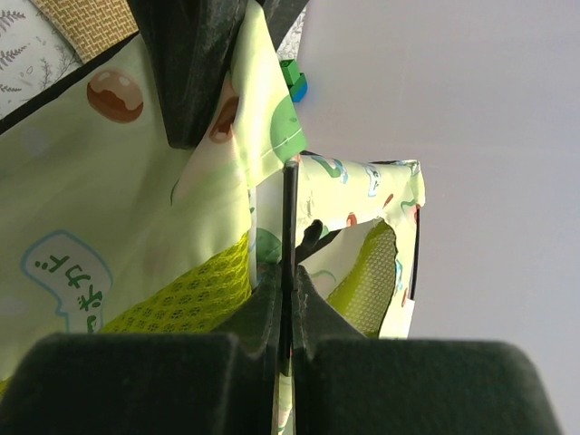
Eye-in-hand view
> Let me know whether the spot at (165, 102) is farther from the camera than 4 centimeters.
Yes.
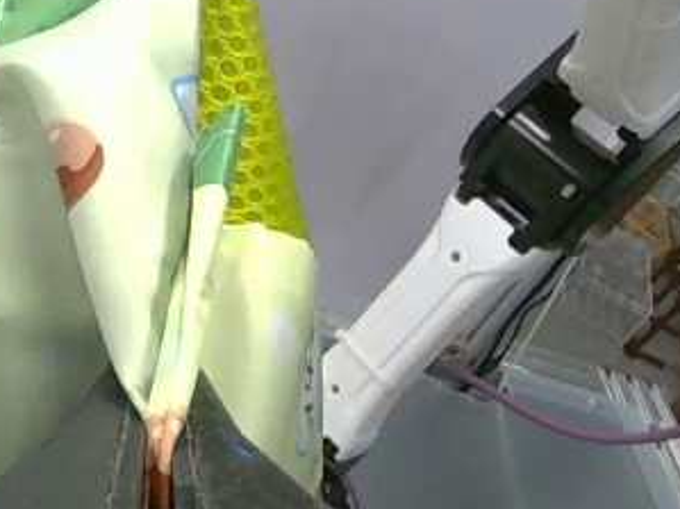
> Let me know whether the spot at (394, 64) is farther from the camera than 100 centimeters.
No.
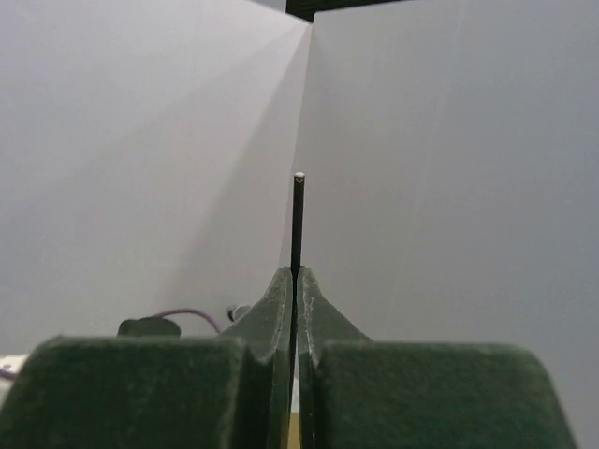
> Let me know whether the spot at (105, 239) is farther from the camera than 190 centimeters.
No.
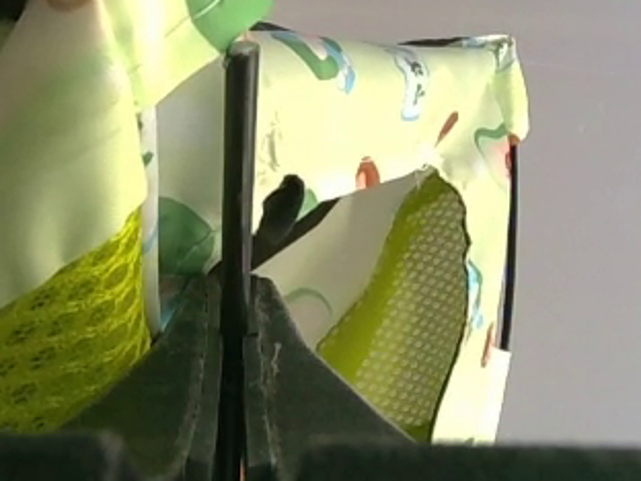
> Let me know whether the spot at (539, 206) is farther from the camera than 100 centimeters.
No.
